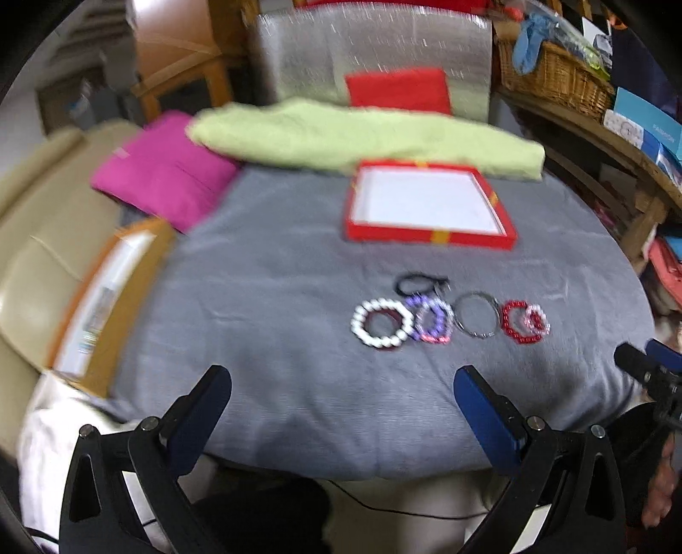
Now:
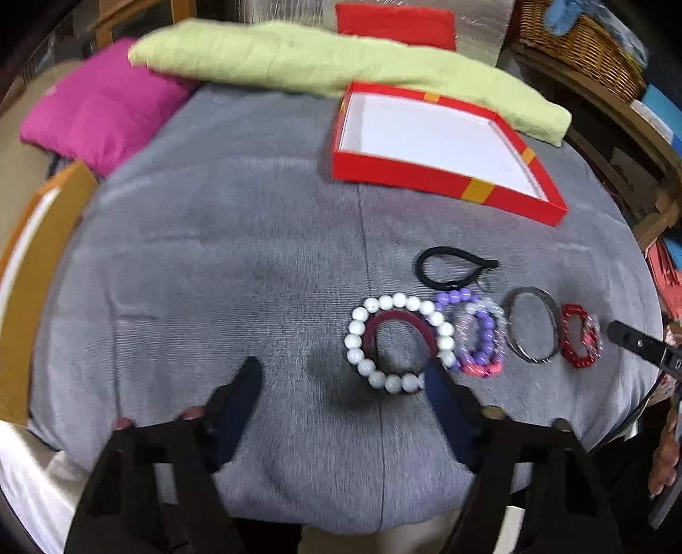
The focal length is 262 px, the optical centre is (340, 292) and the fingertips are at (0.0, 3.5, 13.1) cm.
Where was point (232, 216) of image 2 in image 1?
[288, 263]
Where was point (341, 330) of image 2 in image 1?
[350, 318]
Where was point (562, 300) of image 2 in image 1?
[506, 298]
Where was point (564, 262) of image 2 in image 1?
[513, 273]
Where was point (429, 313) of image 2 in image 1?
[400, 309]
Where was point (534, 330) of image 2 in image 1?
[478, 317]
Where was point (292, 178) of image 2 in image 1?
[323, 239]
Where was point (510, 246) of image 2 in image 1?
[464, 268]
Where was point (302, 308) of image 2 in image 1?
[330, 309]
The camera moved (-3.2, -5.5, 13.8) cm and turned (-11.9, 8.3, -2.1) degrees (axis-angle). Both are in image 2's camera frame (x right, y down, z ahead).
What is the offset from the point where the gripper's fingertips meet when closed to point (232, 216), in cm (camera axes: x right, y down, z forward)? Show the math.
Match in image 1: (288, 263)
Lens distortion: too large to triangulate
Estimated depth ≈ 20.2 cm
Right of the camera ≈ -9.1 cm
Down from the camera ≈ -6.5 cm
From the fingertips = (right, down, depth) - fingertips = (-9.1, -6.5, 20.2) - (0.0, 3.5, 13.1) = (-9.1, -10.0, 7.1) cm
Between the fingers? no
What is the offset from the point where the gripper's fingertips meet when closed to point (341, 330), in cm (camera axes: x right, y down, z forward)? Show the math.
Match in image 1: (350, 318)
Lens distortion: small
Without the rotation = (350, 318) rotated by (11.9, -8.3, 2.1) degrees = (312, 263)
Disparity in y = 263 - 330 = -67 px
Pixels from centre = 263 - 292 = -29 px
Depth = (focal length * move down - pixels from centre * move ahead) / disparity = (262 * (-5.5) - (-29) * 13.8) / (-67) = (-1441 - (-400.2)) / (-67) = -1040.8 / (-67) = 15.5 cm
Right of the camera = (x - centre x) * depth / focal length = (341 - 340) * 15.5 / 262 = 0.1 cm
Down from the camera = (y - centre y) * depth / focal length = (330 - 292) * 15.5 / 262 = 2.2 cm
From the fingertips = (right, down, depth) - fingertips = (0.1, 2.2, 15.5) - (0.0, 3.5, 13.1) = (0.1, -1.3, 2.4) cm
Between the fingers? no
